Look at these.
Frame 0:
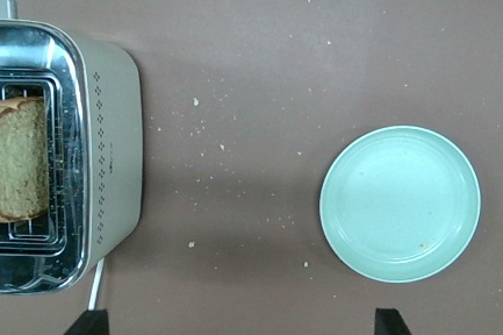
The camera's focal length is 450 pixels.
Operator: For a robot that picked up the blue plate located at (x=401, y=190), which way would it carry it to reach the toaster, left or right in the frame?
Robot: left
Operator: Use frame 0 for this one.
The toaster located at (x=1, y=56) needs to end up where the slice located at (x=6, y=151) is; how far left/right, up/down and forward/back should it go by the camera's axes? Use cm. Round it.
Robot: 2 right, 8 down, 2 back
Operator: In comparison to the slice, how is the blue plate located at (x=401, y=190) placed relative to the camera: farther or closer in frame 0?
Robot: farther
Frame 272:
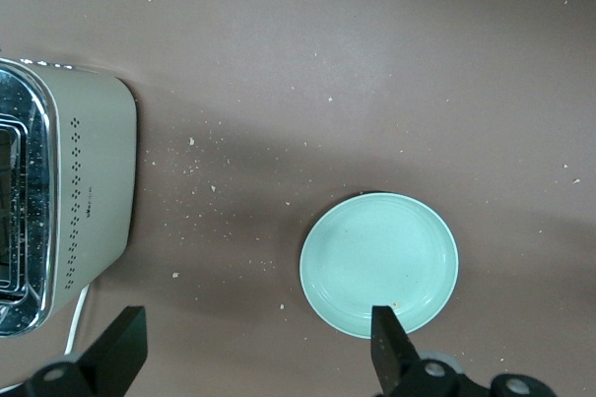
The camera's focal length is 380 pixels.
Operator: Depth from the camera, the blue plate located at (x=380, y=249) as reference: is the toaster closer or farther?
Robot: closer
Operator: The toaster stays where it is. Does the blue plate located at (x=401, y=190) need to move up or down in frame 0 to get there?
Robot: up
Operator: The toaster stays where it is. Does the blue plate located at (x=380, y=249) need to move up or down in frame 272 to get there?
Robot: up
